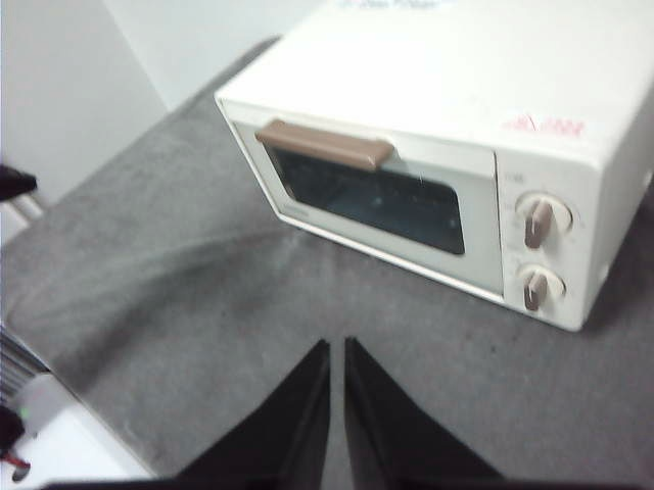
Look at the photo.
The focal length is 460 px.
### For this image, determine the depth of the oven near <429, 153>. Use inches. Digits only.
13

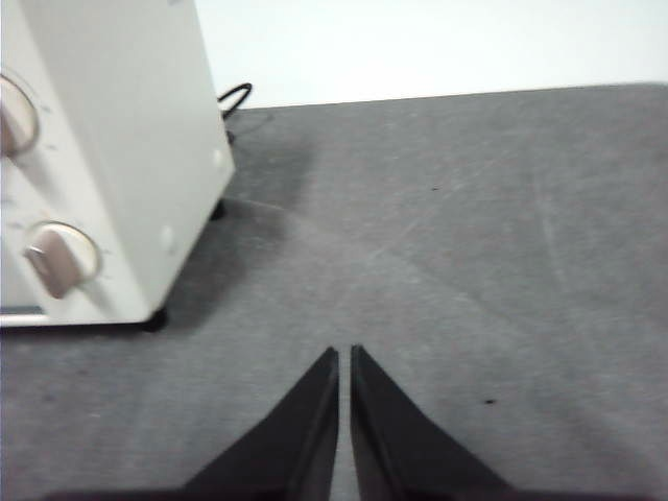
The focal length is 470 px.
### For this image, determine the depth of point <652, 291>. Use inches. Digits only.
12

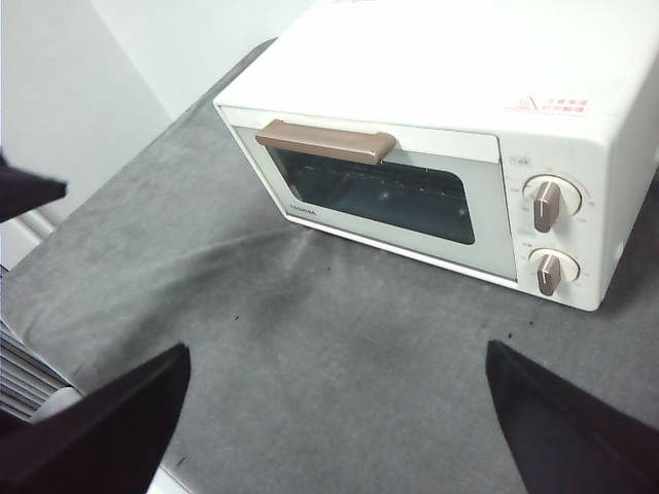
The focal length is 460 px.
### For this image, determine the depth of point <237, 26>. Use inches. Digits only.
43

